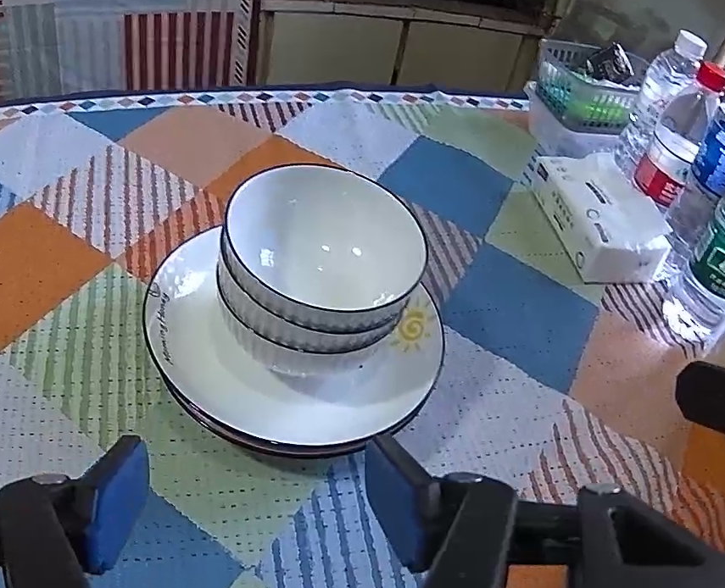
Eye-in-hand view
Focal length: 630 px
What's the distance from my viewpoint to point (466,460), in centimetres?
42

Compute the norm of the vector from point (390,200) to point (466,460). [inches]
7

